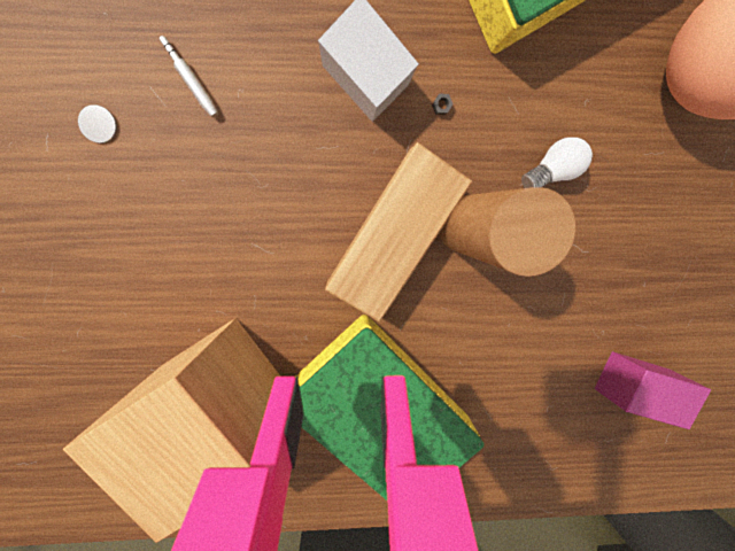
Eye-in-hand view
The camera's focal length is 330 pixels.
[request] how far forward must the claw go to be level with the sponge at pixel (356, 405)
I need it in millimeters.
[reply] 32 millimeters
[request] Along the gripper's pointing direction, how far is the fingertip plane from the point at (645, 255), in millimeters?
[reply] 98 millimeters
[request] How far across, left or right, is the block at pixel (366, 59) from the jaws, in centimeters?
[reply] 1.1 centimeters right
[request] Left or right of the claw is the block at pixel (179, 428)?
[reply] left
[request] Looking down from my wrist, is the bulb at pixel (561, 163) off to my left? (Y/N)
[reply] N
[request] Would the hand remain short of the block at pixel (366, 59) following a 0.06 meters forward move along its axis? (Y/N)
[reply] Y
